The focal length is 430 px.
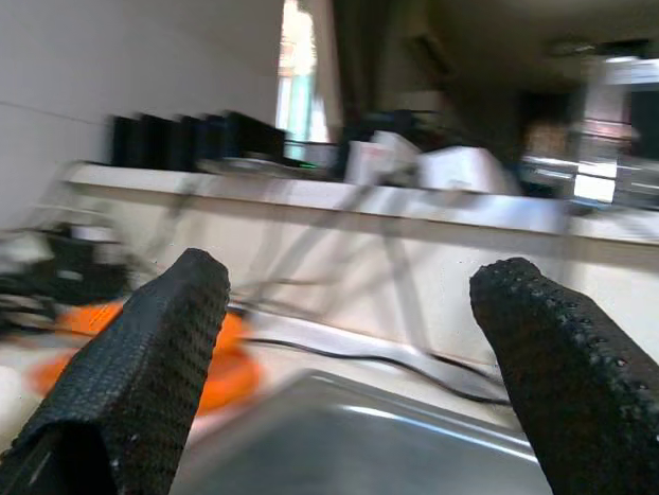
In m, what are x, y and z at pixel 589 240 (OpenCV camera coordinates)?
(0.265, -0.008, 0.436)

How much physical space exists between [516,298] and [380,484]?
0.422 metres

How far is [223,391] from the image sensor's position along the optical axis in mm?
434

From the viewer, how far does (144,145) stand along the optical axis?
0.799m

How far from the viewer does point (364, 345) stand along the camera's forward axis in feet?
1.836

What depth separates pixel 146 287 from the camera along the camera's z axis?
0.260 ft

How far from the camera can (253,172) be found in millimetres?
568

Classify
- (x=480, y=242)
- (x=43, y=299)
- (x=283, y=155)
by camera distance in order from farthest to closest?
(x=283, y=155) > (x=43, y=299) > (x=480, y=242)

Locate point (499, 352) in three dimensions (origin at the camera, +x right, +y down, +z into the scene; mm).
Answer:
(36, 23, 92)

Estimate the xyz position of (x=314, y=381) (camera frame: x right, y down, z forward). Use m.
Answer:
(-0.018, 0.154, 0.493)

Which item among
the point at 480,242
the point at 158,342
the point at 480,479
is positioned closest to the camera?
the point at 158,342

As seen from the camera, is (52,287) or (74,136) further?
(74,136)

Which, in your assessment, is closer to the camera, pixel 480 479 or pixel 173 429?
pixel 173 429

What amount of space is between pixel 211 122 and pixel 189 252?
2.319 feet

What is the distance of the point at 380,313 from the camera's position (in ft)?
1.834

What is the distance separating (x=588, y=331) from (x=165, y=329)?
6.8 centimetres

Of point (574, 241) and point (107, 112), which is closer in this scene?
point (574, 241)

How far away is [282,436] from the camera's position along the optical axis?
1.349ft

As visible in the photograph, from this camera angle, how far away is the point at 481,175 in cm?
44.9

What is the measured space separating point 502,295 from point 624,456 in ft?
0.118

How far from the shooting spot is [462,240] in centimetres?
50.9

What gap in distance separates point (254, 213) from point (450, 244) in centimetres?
29.8

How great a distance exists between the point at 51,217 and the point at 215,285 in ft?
2.798
